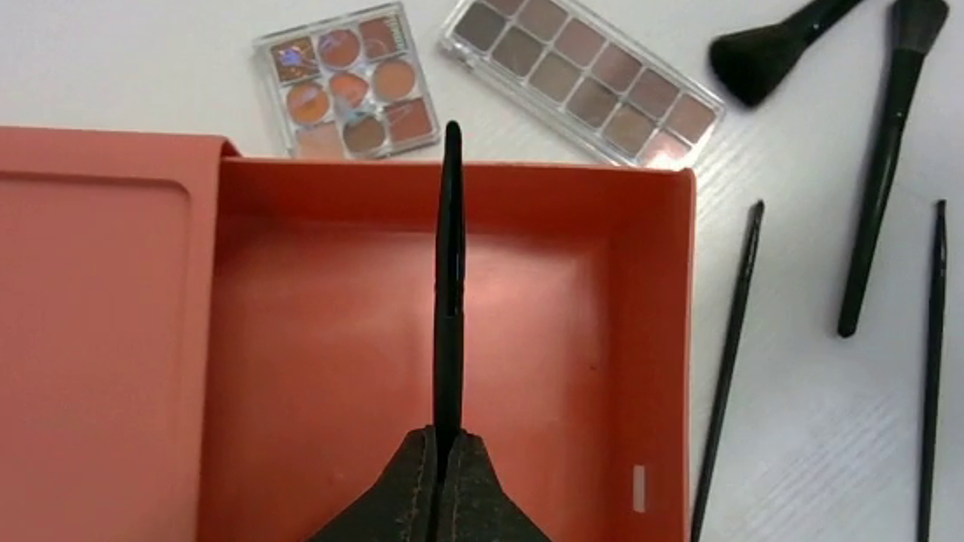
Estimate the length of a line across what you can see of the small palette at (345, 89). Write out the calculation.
True span ≈ 6.8 cm
Edges: (277, 110), (420, 68)
Span in the image = √((420 - 277)² + (110 - 68)²) = 149 px
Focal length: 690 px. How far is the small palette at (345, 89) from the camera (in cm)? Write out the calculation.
Depth = focal length × true span / span in the image = 690 × 6.8 / 149 = 31.5 cm
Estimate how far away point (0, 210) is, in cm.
16.4
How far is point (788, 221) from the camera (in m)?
0.33
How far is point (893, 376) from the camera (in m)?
0.32
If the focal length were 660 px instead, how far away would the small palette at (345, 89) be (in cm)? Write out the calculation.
Depth = focal length × true span / span in the image = 660 × 6.8 / 149 = 30.1 cm
